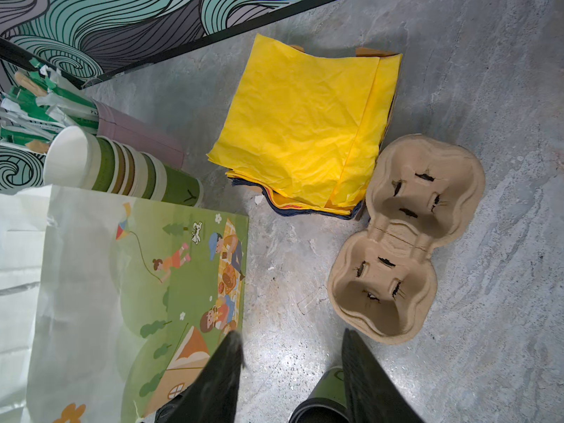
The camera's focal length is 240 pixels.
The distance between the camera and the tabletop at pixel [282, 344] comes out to 14.7in.
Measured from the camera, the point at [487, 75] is 12.2in away.
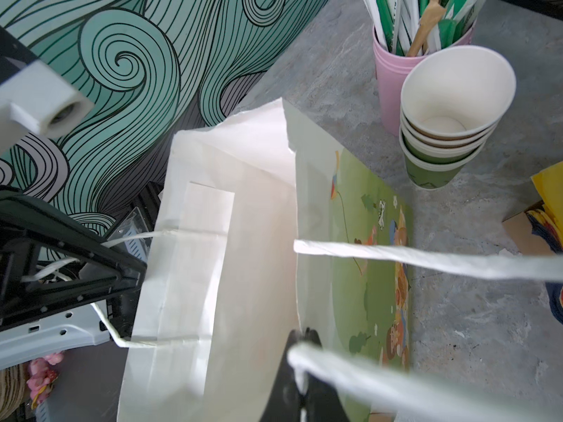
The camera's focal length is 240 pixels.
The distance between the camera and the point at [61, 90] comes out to 5.4in.
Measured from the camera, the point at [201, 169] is 7.8in away.
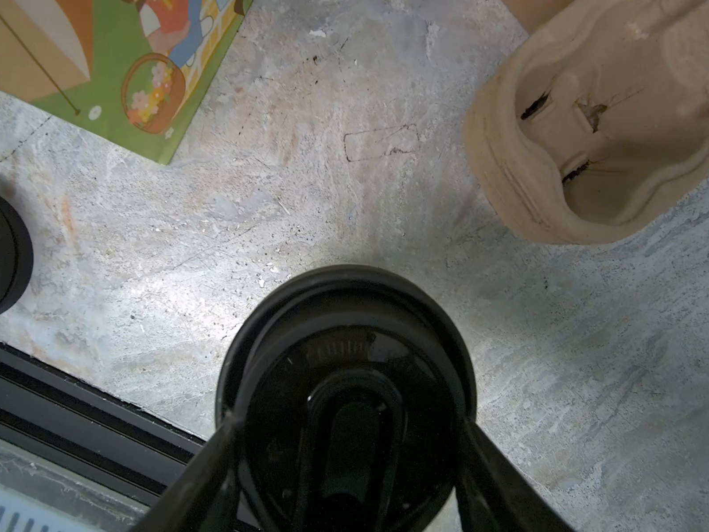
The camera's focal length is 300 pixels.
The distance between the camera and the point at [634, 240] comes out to 9.6in.
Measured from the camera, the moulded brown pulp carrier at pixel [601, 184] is 7.1in away.
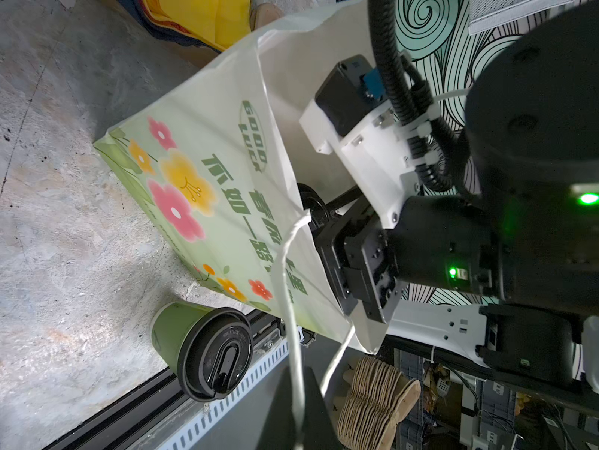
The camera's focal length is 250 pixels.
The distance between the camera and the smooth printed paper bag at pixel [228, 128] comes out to 5.2in.
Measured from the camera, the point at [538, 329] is 10.8in away.
